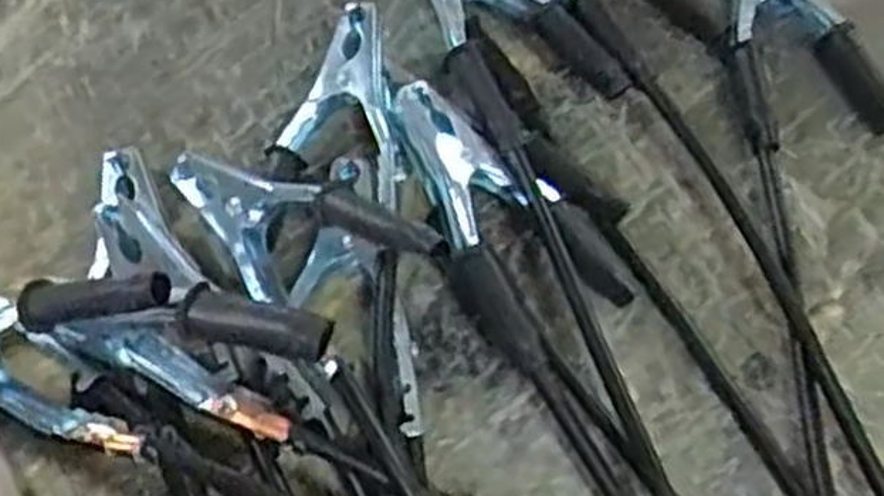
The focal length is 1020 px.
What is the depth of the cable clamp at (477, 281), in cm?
50.1
